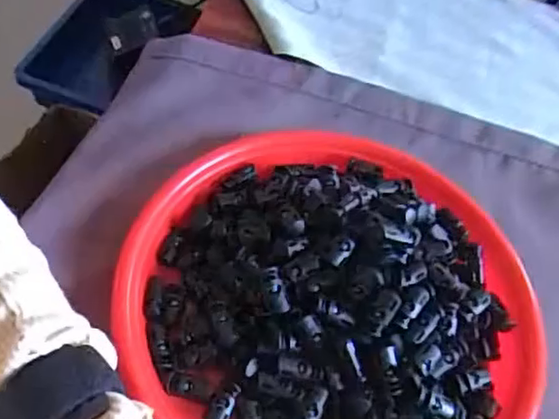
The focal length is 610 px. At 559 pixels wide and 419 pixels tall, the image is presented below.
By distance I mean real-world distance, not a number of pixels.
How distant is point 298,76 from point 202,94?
80 millimetres

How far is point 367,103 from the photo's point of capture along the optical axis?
496mm

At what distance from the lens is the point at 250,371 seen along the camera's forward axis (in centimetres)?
34.6

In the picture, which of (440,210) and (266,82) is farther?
(266,82)

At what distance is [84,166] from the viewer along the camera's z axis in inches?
16.83

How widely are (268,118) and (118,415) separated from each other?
29.8cm

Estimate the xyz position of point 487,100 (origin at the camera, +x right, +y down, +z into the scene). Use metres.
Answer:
(0.175, -0.092, 0.536)

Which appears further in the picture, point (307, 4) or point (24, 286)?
point (307, 4)

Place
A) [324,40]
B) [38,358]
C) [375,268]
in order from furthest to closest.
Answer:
[324,40]
[375,268]
[38,358]

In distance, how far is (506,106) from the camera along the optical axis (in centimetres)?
53.3

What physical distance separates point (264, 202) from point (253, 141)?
2.18 inches

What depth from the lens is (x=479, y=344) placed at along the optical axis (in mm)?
372

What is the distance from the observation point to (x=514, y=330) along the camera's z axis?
1.270ft

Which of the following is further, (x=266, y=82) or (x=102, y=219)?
(x=266, y=82)

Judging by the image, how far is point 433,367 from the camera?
1.147 ft

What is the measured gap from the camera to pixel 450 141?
0.49m

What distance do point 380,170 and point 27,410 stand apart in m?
0.29

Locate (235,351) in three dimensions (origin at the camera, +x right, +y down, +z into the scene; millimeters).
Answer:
(-26, 83, 351)

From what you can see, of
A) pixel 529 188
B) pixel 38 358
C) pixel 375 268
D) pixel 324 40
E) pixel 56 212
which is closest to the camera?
pixel 38 358

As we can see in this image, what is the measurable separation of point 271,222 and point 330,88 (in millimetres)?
159

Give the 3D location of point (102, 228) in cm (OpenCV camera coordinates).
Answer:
(-12.2, 1.3, 40.8)

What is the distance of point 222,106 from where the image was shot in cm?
47.8

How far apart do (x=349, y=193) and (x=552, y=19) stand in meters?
0.33
